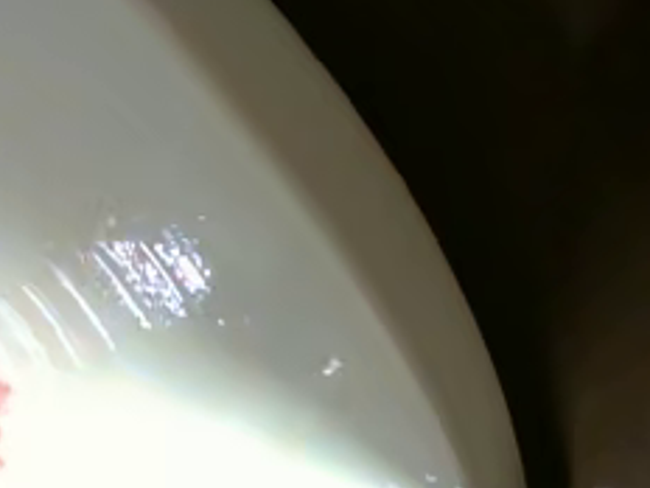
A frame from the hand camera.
[request] From where this photo was taken, how far away is the spot at (326, 99)?
[reply] Approximately 3 in.
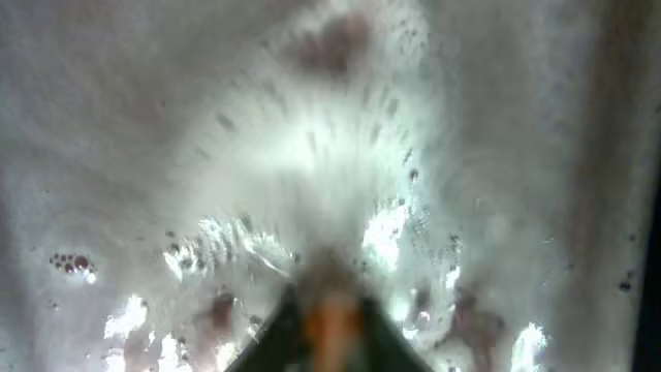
[request] From where this photo was taken, how far away is the spot at (237, 18)?
[reply] Approximately 3 in.
